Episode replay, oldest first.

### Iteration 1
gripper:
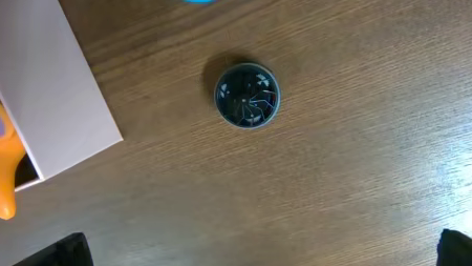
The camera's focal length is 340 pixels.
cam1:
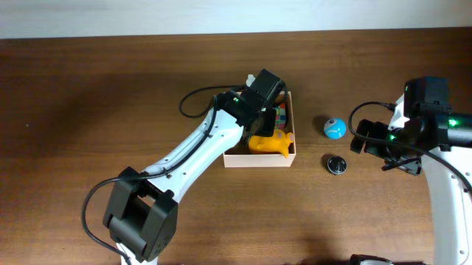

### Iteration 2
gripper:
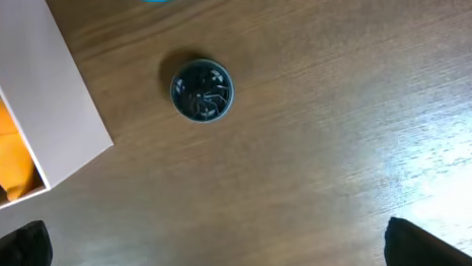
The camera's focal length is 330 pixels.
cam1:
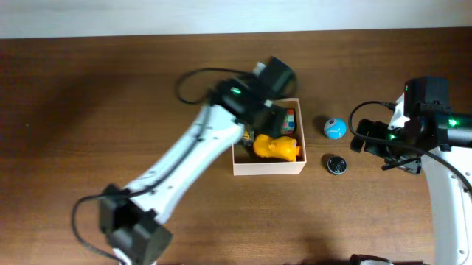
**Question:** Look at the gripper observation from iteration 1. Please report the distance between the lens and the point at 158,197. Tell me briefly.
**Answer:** Looks like 332 millimeters.

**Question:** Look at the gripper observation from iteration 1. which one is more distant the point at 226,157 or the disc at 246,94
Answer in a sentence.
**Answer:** That would be the point at 226,157.

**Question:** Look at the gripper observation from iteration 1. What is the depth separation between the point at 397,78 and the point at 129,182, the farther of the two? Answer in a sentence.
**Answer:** It's 68 millimeters deeper.

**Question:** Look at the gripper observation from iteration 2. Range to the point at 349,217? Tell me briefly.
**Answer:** Roughly 315 millimeters.

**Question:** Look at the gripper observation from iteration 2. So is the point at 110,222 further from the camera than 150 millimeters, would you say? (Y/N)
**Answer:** Y

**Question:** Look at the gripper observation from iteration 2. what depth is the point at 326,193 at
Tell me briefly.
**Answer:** 310 millimeters from the camera.

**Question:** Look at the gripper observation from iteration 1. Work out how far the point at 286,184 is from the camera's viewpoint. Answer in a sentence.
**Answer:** It's 305 millimeters away.

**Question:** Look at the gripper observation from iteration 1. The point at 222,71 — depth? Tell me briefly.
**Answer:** Maybe 291 millimeters.

